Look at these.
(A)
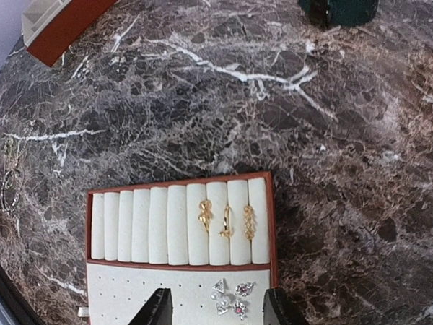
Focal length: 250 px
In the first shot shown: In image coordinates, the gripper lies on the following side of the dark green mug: left.
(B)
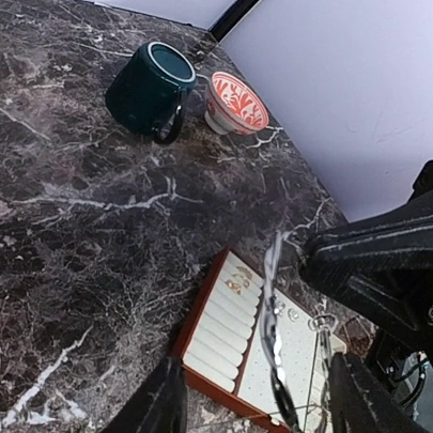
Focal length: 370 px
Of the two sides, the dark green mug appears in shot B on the left.
